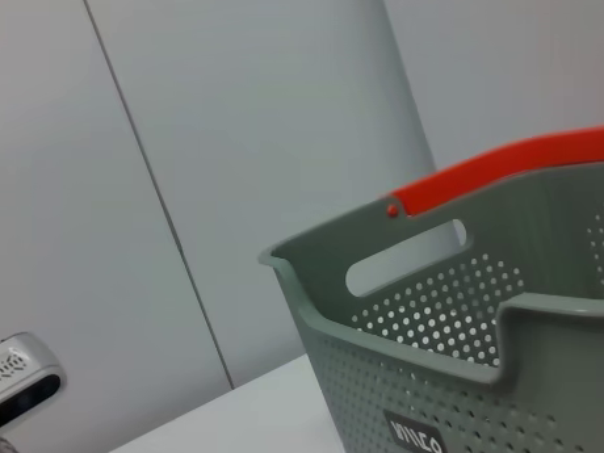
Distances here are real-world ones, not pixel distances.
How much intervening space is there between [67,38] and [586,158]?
21.47 inches

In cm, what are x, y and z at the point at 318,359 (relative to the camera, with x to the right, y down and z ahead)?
(1.1, 8.7, 52.0)

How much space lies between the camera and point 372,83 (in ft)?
3.216

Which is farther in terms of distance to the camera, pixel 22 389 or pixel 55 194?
pixel 55 194

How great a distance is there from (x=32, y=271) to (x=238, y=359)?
0.260 metres

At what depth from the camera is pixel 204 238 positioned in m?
0.920

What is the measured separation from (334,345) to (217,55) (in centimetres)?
52.0

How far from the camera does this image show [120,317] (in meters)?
0.890

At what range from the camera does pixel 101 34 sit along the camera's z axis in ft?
2.825

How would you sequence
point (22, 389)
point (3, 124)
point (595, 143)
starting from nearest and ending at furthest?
point (22, 389)
point (595, 143)
point (3, 124)

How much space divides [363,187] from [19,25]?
43.7 cm

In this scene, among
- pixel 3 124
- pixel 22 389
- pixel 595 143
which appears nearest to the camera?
pixel 22 389

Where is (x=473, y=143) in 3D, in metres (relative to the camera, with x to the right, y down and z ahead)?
(0.184, -0.089, 0.867)

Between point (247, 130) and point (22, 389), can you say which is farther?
point (247, 130)

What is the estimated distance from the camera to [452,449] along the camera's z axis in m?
0.392

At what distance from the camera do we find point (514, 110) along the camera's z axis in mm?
779

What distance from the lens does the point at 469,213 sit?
2.088 feet

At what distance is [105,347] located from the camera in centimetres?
88.7

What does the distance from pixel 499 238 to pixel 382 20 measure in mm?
427

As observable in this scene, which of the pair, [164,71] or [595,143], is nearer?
[595,143]

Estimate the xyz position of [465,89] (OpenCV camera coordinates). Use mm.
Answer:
(170, -143, 843)

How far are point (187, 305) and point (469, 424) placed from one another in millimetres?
591

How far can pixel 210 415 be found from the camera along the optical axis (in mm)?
852
